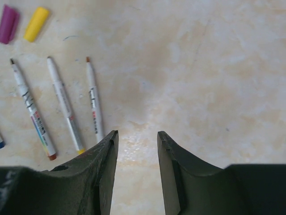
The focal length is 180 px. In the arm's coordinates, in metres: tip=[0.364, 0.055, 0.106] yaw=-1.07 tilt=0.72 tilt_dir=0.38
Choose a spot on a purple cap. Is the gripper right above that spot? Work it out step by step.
Purple cap: pixel (9, 23)
Where the gripper would land: (132, 113)
Offset right in the picture: about -0.140 m
Offset up in the picture: about 0.107 m
Picture right, in the arm's axes = (cos(yaw), sin(yaw)) = (cos(-1.07), sin(-1.07)) = (0.480, -0.877)
Picture up, in the arm's axes = (-sin(yaw), cos(yaw)) = (0.877, 0.480)
Move = offset right * picture right + offset up * picture up = -0.140 * (0.480, -0.877) + 0.107 * (0.877, 0.480) = (0.027, 0.174) m
New position = tip + move = (0.364, 0.055) + (0.027, 0.174) = (0.391, 0.229) m
Length of the move = sqrt(0.027^2 + 0.174^2) = 0.176 m
Lined up (within 0.02 m)? 0.176 >= 0.02, so no
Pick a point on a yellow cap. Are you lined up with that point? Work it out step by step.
Yellow cap: pixel (36, 22)
Where the gripper would land: (132, 113)
Offset right in the picture: about -0.109 m
Offset up in the picture: about 0.109 m
Picture right, in the arm's axes = (cos(yaw), sin(yaw)) = (cos(-1.07), sin(-1.07)) = (0.480, -0.877)
Picture up, in the arm's axes = (-sin(yaw), cos(yaw)) = (0.877, 0.480)
Move = offset right * picture right + offset up * picture up = -0.109 * (0.480, -0.877) + 0.109 * (0.877, 0.480) = (0.043, 0.148) m
New position = tip + move = (0.364, 0.055) + (0.043, 0.148) = (0.407, 0.203) m
Length of the move = sqrt(0.043^2 + 0.148^2) = 0.154 m
Lined up (within 0.02 m)? 0.154 >= 0.02, so no
